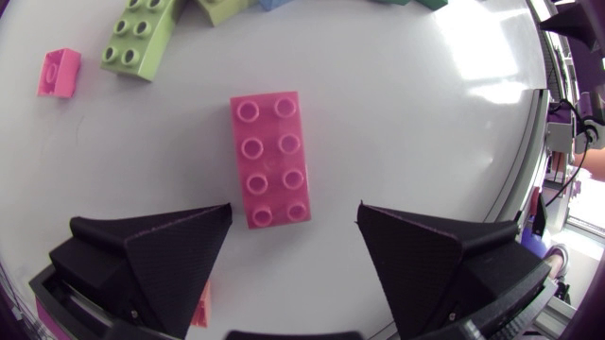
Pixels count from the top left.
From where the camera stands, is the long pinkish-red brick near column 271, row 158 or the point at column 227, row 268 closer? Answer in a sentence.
Of the long pinkish-red brick near column 271, row 158 and the point at column 227, row 268, the one in front from the camera's view is the long pinkish-red brick near column 271, row 158.
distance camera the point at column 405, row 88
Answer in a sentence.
The camera sees the point at column 405, row 88 at a depth of 123 millimetres.
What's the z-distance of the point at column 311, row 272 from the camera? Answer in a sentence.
From where the picture was taken, the point at column 311, row 272 is about 127 millimetres away.
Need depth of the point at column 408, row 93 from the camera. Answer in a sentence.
From where the picture was taken, the point at column 408, row 93 is about 124 millimetres away.
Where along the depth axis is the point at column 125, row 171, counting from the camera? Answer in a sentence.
The distance between the lens and the point at column 125, row 171 is 99 millimetres.
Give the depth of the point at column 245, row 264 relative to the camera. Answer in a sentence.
The distance from the camera to the point at column 245, row 264 is 118 millimetres.
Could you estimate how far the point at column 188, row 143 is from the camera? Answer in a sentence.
Measured from the camera, the point at column 188, row 143 is 105 millimetres away.
